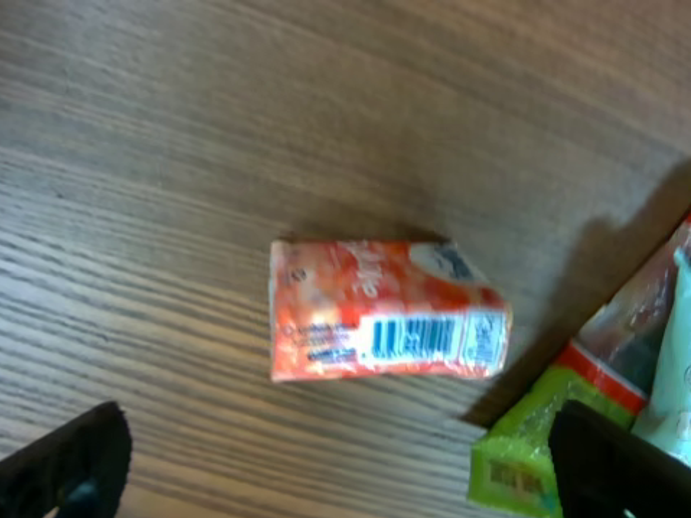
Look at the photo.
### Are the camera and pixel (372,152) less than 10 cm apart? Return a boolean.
False

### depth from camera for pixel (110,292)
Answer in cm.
~17.7 cm.

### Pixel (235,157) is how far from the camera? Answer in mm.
~166 mm.

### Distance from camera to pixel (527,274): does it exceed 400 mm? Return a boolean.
False

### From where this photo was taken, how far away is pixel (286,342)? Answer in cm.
~13.3 cm.

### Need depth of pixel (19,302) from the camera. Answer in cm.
~17.4 cm.

